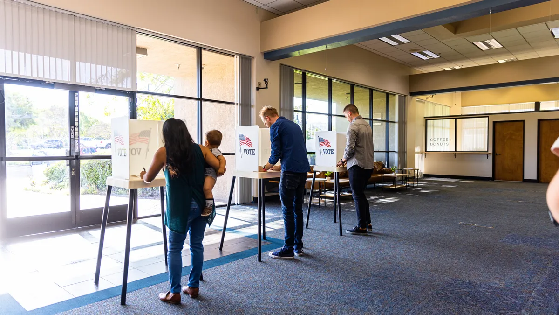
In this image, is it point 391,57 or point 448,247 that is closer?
point 448,247

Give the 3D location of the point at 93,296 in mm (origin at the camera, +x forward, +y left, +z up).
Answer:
(2879, 1506, -1120)

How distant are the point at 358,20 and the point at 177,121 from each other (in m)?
4.84

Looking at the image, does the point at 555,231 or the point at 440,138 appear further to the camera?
the point at 440,138

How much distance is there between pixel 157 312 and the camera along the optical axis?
8.41 feet

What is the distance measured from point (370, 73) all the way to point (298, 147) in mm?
8374

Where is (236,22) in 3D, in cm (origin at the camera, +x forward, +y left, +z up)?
(727, 87, 275)

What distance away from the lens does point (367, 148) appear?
4766mm

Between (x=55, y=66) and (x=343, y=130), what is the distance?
7.43 meters

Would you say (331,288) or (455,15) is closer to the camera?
(331,288)

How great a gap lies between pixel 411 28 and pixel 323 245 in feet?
13.2

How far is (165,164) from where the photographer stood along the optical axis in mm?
2588

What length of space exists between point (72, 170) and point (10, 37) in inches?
73.3

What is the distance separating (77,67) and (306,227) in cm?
401

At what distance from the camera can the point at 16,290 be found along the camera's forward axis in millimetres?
3008

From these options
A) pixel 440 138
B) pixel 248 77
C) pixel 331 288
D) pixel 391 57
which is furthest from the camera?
pixel 440 138

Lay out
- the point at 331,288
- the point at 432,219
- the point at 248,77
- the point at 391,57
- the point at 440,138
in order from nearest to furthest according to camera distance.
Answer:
1. the point at 331,288
2. the point at 432,219
3. the point at 248,77
4. the point at 391,57
5. the point at 440,138

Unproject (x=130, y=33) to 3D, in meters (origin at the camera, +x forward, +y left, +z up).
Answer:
(5.64, 2.36, 1.96)

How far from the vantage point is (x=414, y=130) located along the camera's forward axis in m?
14.0

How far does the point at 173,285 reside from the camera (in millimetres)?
2697

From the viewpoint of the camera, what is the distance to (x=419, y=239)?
464 centimetres

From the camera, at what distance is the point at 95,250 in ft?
13.7

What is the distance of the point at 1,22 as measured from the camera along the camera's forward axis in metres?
4.38
